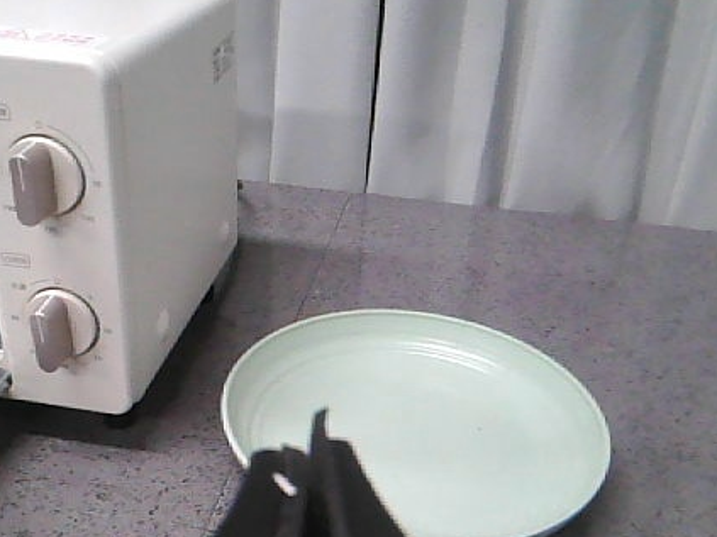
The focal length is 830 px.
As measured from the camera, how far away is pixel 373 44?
2.337 ft

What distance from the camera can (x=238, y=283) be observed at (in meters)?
0.60

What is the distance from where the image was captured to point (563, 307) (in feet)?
1.97

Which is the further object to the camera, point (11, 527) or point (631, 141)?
point (631, 141)

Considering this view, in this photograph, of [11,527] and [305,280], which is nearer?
[11,527]

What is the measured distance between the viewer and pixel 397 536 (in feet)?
0.29

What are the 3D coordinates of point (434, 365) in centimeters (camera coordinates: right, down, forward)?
(4.5, 5.8, 50.1)

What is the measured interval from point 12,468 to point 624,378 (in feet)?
1.17

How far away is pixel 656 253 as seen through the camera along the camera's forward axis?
2.268ft

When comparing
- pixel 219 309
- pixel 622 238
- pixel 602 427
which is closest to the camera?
pixel 602 427

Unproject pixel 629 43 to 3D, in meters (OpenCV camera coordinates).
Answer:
(0.213, -0.178, 0.688)

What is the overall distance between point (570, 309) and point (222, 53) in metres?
0.30

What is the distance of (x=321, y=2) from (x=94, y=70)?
0.40 metres

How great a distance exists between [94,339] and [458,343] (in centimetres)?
22.3

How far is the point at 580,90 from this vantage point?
0.70 m

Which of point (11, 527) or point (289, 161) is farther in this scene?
point (289, 161)

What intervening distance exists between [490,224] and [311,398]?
31.0 centimetres

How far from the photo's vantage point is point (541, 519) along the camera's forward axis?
0.38m

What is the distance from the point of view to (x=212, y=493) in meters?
0.40

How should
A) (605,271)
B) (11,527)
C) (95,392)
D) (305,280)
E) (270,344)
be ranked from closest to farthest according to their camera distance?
1. (11,527)
2. (95,392)
3. (270,344)
4. (305,280)
5. (605,271)

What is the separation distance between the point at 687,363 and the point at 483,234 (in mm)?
205

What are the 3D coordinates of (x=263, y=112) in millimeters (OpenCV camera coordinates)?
(-87, -142, 759)

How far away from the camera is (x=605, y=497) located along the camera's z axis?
0.43 metres
